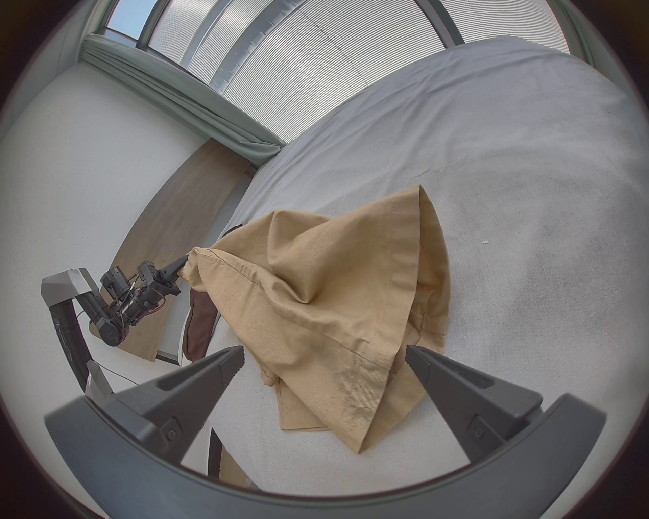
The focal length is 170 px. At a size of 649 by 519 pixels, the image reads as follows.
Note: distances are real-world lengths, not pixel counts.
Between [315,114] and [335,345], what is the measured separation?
1.349 m

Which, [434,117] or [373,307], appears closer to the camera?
[373,307]

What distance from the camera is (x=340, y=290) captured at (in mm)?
138

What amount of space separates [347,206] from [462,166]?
16.8cm

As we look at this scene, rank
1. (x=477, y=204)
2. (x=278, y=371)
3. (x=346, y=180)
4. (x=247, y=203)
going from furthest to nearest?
(x=247, y=203) → (x=346, y=180) → (x=278, y=371) → (x=477, y=204)

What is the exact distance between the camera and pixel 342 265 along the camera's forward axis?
0.134 meters

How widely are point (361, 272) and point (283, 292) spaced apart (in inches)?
3.08

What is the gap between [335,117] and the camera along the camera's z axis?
0.663 metres

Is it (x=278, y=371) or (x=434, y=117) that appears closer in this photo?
(x=278, y=371)

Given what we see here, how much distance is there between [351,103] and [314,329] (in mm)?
957

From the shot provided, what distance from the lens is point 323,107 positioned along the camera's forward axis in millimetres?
925

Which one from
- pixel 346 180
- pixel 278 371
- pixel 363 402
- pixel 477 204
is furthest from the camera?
pixel 346 180

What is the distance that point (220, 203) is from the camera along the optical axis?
1046 mm

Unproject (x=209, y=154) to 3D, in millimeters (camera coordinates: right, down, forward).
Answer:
(-839, -769, 1021)

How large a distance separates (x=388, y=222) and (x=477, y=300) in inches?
3.60

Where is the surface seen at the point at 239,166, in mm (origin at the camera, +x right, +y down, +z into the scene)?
(-656, -729, 1194)

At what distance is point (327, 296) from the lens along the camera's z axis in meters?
0.144

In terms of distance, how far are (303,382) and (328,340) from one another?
55 mm

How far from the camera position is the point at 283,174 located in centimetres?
63.1

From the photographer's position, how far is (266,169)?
1.022m

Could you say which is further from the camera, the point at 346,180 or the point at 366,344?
the point at 346,180

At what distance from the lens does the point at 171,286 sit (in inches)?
11.72

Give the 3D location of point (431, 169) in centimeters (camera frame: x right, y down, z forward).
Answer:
(13.6, -11.3, 18.3)
